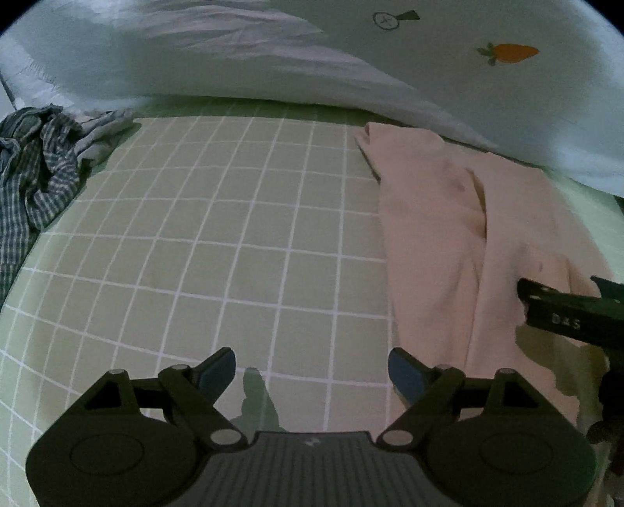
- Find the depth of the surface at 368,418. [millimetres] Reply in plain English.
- Looks like 163 millimetres.
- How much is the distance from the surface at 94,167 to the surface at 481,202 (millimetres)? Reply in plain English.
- ~447 millimetres
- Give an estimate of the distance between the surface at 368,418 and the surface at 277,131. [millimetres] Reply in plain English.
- Around 297 millimetres.
